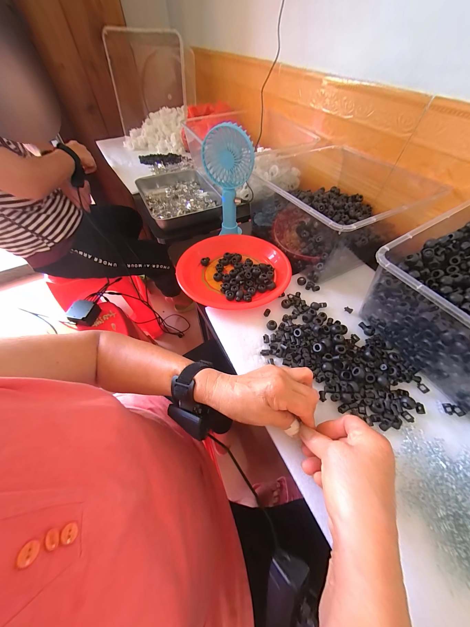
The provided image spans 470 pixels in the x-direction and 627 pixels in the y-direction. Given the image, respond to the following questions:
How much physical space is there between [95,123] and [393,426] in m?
1.575

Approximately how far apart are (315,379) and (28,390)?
0.343 meters

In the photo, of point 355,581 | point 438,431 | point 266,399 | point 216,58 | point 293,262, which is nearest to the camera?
point 355,581

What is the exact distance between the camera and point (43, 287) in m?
1.464

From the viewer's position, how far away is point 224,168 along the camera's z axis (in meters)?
0.448

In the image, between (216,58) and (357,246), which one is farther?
(216,58)

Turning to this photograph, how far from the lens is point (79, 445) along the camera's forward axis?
202mm

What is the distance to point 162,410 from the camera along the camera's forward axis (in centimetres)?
45.0

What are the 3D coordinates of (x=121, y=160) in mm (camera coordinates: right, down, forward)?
(-439, -591, 817)

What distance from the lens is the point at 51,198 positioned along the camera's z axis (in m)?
0.666

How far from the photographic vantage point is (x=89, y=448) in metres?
0.207

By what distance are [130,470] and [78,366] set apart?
14.7cm

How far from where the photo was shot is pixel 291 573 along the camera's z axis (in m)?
0.189

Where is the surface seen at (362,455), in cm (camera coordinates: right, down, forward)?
(11.5, 12.8, 19.0)

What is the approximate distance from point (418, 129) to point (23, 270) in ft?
6.726

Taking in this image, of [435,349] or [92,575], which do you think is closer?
[92,575]

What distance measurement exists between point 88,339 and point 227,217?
15.08 inches

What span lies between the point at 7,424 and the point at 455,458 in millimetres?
473

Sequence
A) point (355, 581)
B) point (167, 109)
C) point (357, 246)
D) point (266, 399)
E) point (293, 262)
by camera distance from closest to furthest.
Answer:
point (355, 581), point (266, 399), point (357, 246), point (293, 262), point (167, 109)

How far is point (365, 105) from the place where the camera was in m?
0.458

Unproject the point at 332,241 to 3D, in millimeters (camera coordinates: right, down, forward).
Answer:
(195, -145, 424)

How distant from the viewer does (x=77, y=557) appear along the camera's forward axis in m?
0.157
